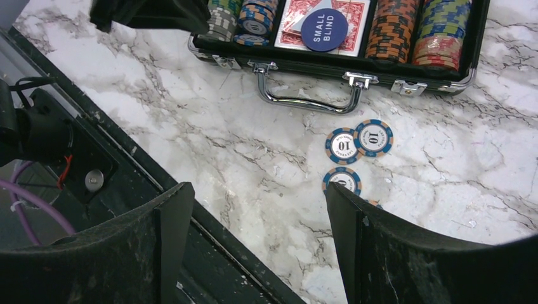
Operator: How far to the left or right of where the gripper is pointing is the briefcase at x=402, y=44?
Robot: Estimate: 12.7cm right.
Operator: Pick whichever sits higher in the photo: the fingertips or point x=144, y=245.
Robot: In the photo, the fingertips appear higher than point x=144, y=245.
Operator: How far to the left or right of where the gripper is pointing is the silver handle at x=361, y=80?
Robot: Estimate: 9.4cm right.
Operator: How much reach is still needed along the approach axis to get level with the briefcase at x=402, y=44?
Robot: 15.7cm forward.
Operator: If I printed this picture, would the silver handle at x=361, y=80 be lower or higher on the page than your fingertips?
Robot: The silver handle at x=361, y=80 is higher in the picture.
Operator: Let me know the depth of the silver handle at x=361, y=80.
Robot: The camera is 26.9cm from the silver handle at x=361, y=80.
